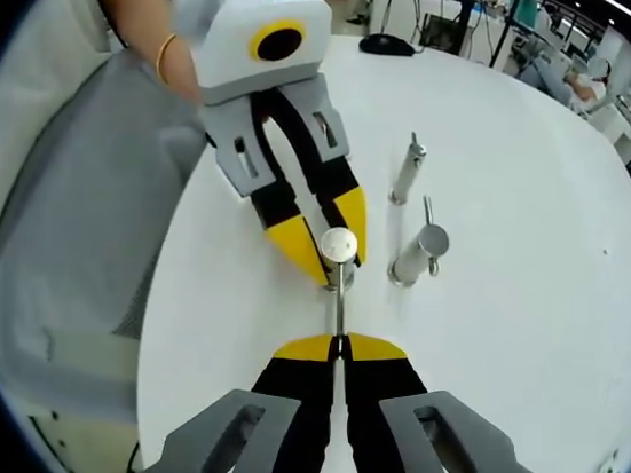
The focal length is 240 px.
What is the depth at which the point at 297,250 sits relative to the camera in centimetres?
13.5

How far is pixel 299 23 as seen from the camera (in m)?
0.078

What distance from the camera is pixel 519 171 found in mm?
226

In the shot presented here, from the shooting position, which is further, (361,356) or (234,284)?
(234,284)

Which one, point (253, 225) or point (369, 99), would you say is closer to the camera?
point (253, 225)

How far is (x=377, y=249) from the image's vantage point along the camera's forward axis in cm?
19.3

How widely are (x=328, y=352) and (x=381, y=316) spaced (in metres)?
0.094

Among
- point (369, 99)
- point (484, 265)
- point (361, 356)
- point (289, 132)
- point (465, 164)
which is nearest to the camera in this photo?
point (361, 356)

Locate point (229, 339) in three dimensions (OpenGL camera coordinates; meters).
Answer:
(-0.067, -0.079, -0.167)

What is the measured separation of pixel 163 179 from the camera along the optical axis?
0.798ft

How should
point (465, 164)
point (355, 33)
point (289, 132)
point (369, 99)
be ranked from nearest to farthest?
point (289, 132), point (465, 164), point (369, 99), point (355, 33)

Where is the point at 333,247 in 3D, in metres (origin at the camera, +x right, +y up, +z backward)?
(0.009, -0.006, -0.124)

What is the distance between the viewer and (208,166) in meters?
0.240

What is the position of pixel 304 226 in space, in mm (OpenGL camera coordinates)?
(-6, 6, -135)

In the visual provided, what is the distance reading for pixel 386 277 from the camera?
0.183 meters

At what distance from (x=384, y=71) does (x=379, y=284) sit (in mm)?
344

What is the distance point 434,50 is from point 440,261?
0.512 m

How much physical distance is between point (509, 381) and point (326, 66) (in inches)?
18.87

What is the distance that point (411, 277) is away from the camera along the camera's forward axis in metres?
0.161

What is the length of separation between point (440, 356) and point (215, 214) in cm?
22.8

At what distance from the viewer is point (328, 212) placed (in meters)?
0.153

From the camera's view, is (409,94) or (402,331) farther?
(409,94)

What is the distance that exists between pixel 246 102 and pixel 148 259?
22.8 cm
